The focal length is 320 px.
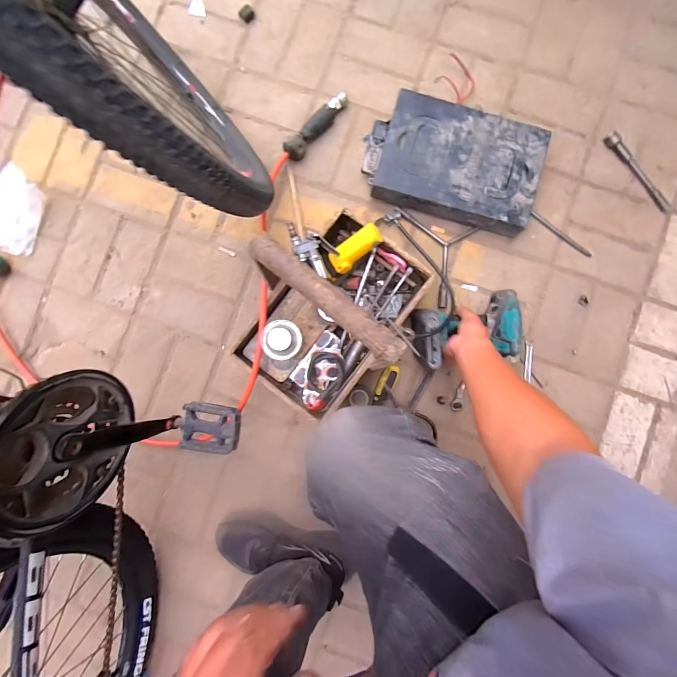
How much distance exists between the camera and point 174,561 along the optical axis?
0.662 metres

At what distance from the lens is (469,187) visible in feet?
2.047

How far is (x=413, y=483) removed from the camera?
13.57 inches

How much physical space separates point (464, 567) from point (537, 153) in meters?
0.713

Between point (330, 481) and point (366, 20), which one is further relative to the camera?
point (366, 20)

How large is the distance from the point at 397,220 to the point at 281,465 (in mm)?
574

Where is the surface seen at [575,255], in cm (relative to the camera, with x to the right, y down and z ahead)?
(49.7, -17.5, 67.1)

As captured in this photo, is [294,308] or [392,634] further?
[294,308]

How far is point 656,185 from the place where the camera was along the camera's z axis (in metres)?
0.674

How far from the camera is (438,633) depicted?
30.2 centimetres

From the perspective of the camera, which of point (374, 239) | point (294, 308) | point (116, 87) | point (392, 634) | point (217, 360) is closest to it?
point (116, 87)

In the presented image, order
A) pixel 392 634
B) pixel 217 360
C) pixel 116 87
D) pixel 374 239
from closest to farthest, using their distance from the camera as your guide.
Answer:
1. pixel 116 87
2. pixel 392 634
3. pixel 374 239
4. pixel 217 360

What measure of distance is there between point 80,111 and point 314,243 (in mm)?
362

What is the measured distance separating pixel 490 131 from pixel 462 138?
0.058m

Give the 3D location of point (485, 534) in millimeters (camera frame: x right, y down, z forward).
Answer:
(151, 201, 328)

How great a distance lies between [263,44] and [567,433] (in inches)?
36.18

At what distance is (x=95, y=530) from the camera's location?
1.538 feet

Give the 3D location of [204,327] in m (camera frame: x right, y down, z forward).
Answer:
(-0.284, -0.024, 0.678)

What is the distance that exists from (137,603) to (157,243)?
70.5 centimetres

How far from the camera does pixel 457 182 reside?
624 millimetres

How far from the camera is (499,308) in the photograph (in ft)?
1.939

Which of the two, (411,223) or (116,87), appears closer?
(116,87)

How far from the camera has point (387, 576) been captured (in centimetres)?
34.2
